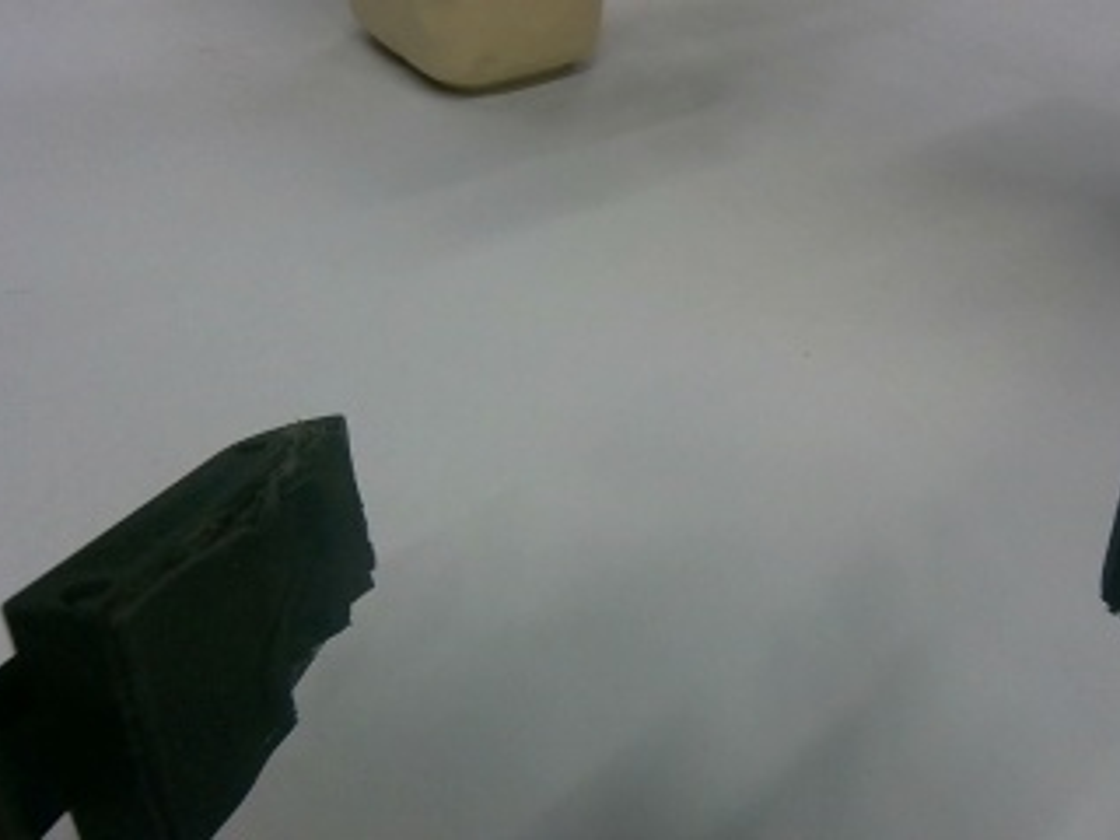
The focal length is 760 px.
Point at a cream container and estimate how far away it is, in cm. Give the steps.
Location: (481, 40)
Edges: (376, 45), (596, 45)
Size in pixels = 596 - 376 = 220 px
Real size ≈ 8.6 cm
Depth = focal length * real size / size in pixels = 760 * 8.6 / 220 = 29.7 cm
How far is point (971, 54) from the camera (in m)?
0.395
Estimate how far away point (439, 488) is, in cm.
17.3
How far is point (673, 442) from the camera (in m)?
0.192
